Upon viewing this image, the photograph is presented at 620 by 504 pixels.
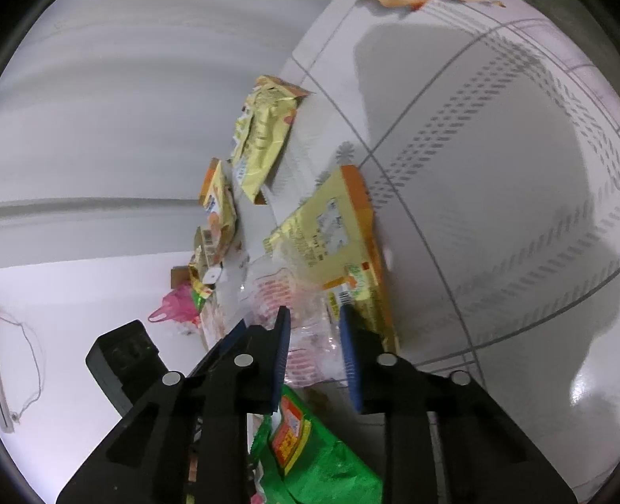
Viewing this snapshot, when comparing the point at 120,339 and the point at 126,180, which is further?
the point at 126,180

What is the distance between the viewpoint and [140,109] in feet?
1.859

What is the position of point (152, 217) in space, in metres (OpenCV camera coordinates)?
(-0.800, -0.180, 1.048)

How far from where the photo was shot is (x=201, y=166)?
3.008 ft

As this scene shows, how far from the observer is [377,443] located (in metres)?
0.118

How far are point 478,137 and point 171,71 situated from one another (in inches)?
32.87

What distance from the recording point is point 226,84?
24.99 inches

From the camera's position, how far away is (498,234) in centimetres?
6.8

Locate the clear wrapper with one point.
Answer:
(306, 339)

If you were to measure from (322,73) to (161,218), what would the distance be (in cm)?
121.7

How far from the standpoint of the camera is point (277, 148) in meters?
0.168

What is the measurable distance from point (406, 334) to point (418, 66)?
0.128m

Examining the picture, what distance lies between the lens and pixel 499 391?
0.208 ft

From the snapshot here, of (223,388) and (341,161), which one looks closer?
(223,388)

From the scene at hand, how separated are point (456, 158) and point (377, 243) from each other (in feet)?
0.182

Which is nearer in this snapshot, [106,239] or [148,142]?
[148,142]

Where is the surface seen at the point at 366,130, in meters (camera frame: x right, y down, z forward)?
(0.029, -0.063, 0.113)

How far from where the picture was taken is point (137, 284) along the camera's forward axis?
111.9cm
